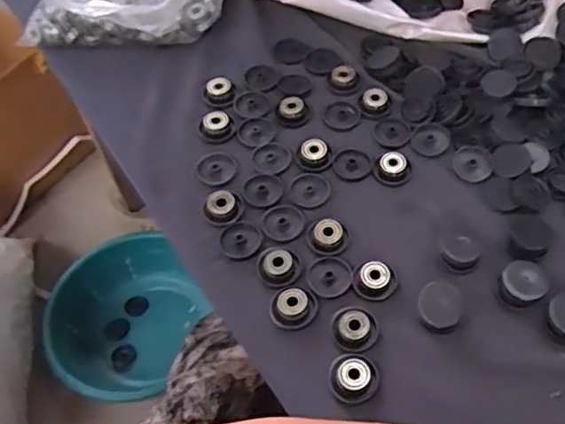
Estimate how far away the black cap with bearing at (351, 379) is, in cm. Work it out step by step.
Endpoints: (354, 354), (354, 403)
True size ~ 3.4 cm
Size in the image = 403 - 354 = 49 px
Focal length ~ 630 px
Depth = focal length * true size / size in the image = 630 * 3.4 / 49 = 43.7 cm
